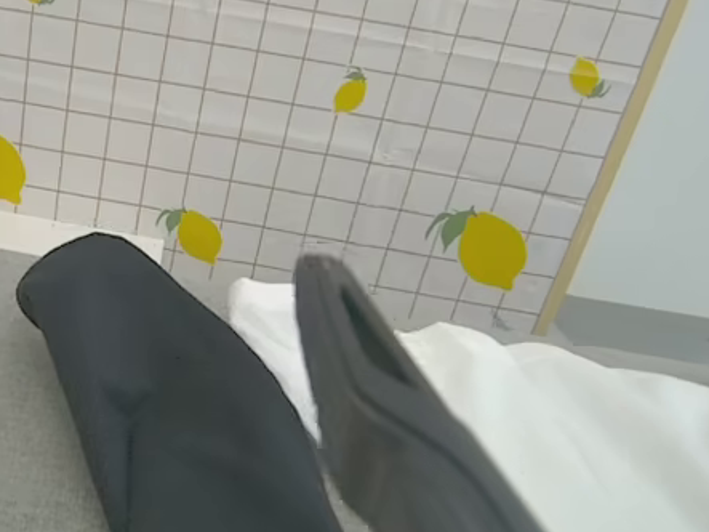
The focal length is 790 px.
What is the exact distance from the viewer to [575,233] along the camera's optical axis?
0.994 m

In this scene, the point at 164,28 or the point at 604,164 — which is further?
the point at 604,164

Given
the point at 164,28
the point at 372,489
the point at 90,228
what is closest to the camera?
the point at 372,489

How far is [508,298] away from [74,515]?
82.7 centimetres

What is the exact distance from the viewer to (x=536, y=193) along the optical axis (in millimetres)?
963

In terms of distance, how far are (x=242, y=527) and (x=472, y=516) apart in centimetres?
17.0

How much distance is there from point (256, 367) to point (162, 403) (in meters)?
0.037

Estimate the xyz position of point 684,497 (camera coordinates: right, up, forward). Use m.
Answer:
(0.120, -0.087, 0.346)

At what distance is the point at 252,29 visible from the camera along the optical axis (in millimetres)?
822

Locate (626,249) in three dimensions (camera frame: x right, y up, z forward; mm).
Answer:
(363, 28, 1244)

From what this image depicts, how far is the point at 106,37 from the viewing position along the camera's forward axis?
79.4 cm

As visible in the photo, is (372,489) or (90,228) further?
(90,228)

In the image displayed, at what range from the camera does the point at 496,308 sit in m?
1.026

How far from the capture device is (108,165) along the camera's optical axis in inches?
33.92

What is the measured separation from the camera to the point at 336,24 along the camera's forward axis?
0.836 metres

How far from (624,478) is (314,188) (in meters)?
0.613

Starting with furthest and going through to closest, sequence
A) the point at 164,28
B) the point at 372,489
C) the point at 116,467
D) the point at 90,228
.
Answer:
the point at 90,228 > the point at 164,28 > the point at 116,467 > the point at 372,489

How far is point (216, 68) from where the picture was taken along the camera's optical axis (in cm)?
83.3

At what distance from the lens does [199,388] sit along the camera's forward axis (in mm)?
266

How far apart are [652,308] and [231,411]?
44.51 inches

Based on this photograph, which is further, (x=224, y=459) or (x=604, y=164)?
(x=604, y=164)

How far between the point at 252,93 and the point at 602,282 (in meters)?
0.638

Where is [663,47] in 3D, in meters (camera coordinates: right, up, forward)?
(0.304, 0.227, 0.907)
